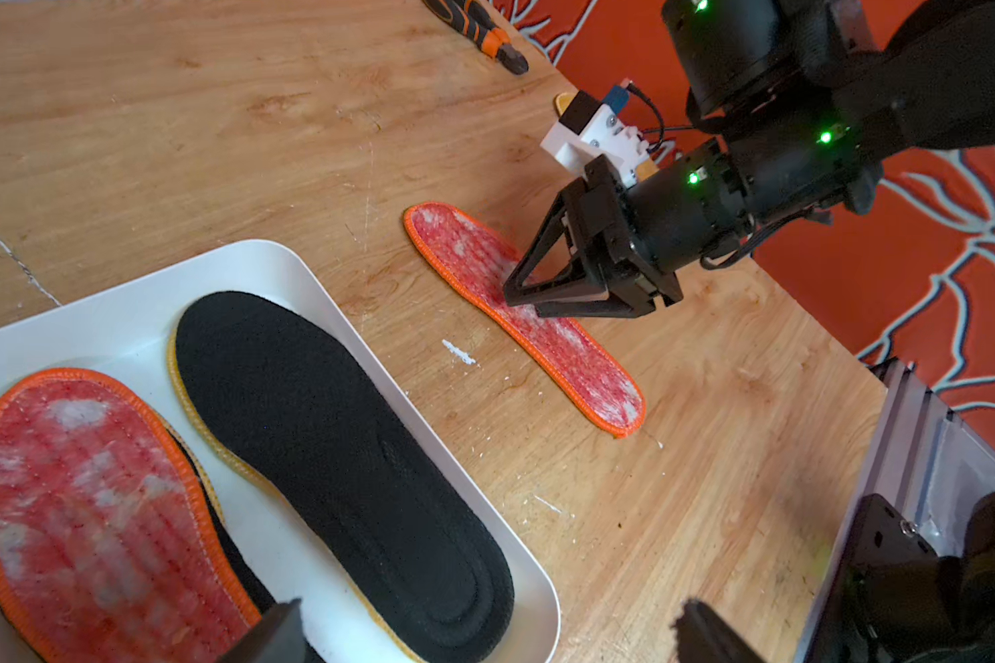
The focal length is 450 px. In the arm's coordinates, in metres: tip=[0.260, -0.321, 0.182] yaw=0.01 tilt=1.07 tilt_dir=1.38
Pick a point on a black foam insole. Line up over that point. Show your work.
Black foam insole: pixel (336, 466)
Where the gripper would land: (379, 651)
Offset right in the image ≈ -0.035 m
Offset up in the image ≈ 0.076 m
Image right, in the arm's axes = (cos(yaw), sin(yaw)) = (cos(0.01), sin(0.01)) = (1.000, 0.010)
Image up, in the arm's axes = (-sin(yaw), cos(yaw)) = (-0.010, 1.000)
Move = offset right * image right + offset up * image up = -0.035 * (1.000, 0.010) + 0.076 * (-0.010, 1.000) = (-0.036, 0.076) m
Target = tip + move = (0.260, -0.321) + (-0.036, 0.076) = (0.224, -0.245) m
Distance to move = sqrt((-0.036)^2 + 0.076^2) = 0.084 m
Lined up before moving (within 0.02 m)? 0.084 >= 0.02, so no
